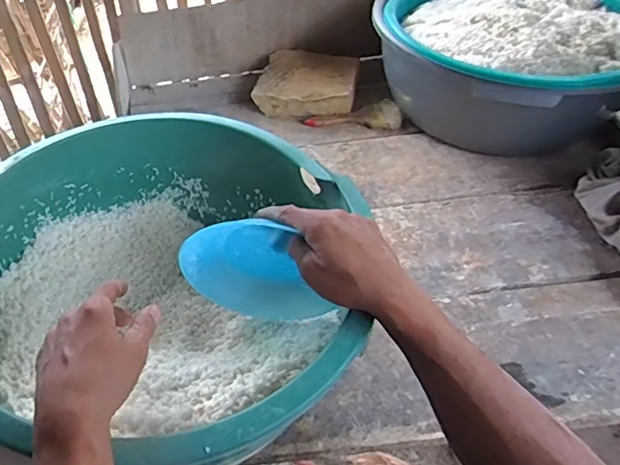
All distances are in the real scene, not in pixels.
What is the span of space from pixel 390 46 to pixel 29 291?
0.647 m

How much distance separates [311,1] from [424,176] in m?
0.415

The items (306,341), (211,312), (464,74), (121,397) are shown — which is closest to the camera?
(121,397)

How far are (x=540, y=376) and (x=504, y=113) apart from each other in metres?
0.363

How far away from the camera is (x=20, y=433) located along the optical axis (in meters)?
0.377

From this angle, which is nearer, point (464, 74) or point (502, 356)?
point (502, 356)

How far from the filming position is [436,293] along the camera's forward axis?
75.4 cm

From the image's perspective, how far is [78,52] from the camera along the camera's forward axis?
1.058 metres

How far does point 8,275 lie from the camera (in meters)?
0.589

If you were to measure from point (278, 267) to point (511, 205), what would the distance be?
0.432 meters

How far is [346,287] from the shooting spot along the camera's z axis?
0.469m

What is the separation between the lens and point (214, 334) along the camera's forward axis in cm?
62.6

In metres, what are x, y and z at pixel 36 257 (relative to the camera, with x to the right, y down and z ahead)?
(-0.341, 0.033, 0.619)

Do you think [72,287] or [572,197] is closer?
[72,287]

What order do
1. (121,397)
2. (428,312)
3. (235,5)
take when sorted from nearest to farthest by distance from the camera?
(121,397) < (428,312) < (235,5)

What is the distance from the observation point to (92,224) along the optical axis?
688 millimetres

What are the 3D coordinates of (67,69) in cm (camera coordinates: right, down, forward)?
(-53.4, -35.8, 107.3)

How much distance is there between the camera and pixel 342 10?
3.379ft

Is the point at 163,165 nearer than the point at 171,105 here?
Yes

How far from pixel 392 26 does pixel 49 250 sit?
0.624 m

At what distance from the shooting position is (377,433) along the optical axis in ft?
2.019

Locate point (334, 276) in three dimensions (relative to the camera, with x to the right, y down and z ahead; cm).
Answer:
(1.7, 3.6, 47.0)

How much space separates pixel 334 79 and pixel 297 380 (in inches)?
27.00
